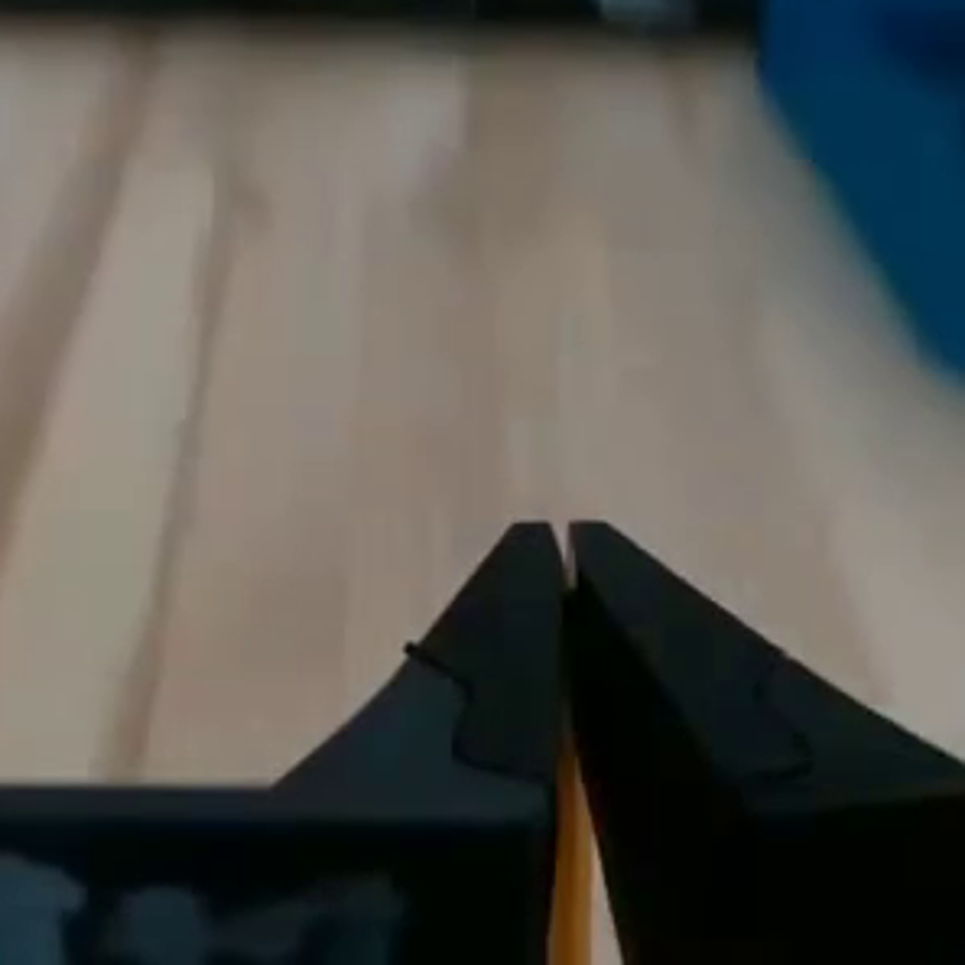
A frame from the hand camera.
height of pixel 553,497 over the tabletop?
0.0 cm
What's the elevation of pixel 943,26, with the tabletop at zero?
1.8 cm
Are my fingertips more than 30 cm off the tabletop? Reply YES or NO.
NO
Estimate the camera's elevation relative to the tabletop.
23.8 cm
